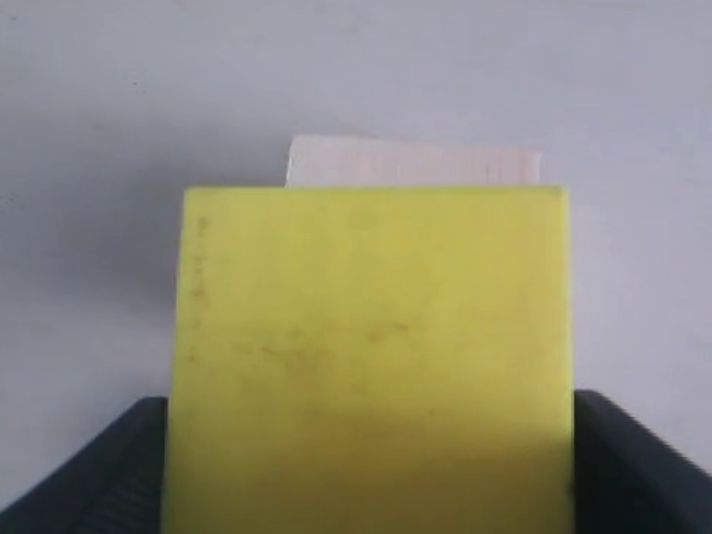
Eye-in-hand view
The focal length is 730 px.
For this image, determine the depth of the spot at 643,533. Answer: 8.4 cm
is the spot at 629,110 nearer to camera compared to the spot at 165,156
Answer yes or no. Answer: yes
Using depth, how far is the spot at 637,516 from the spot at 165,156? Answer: 28.2 cm
